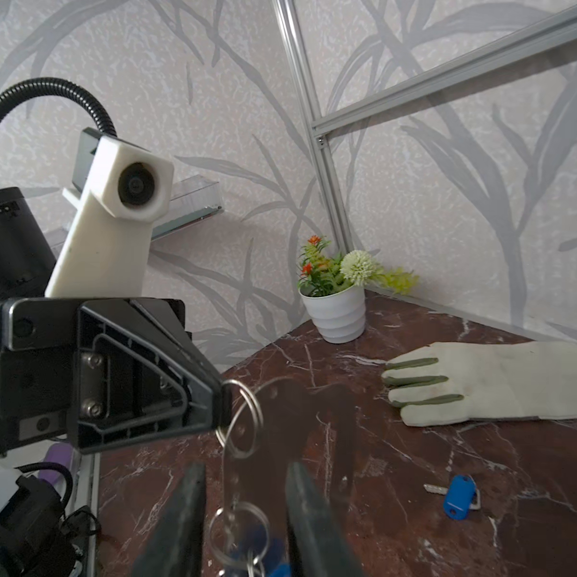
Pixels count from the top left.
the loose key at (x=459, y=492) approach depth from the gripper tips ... 0.166 m
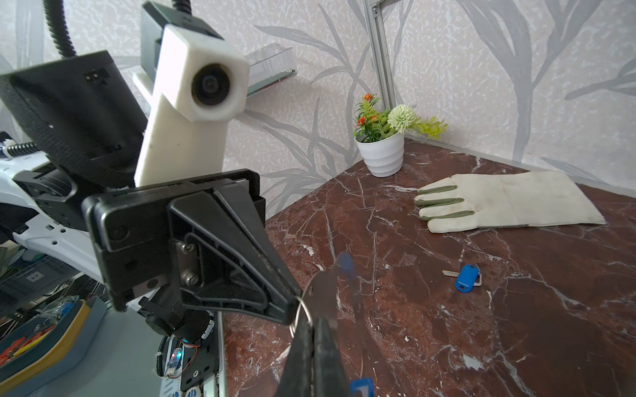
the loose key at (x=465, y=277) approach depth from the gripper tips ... 0.208 m
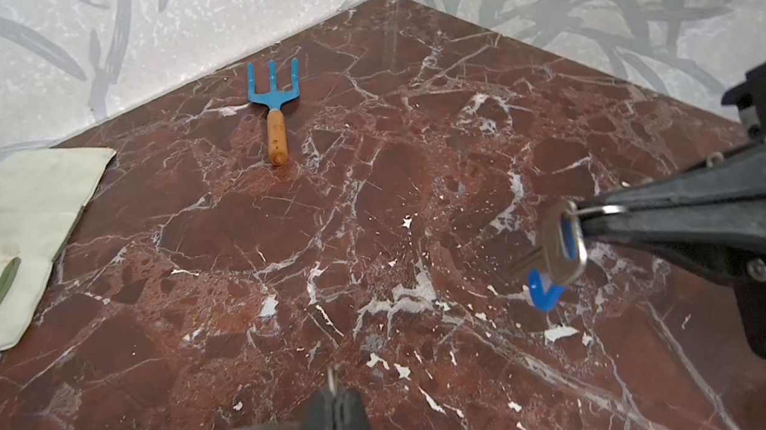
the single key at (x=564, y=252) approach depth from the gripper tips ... 0.048 m
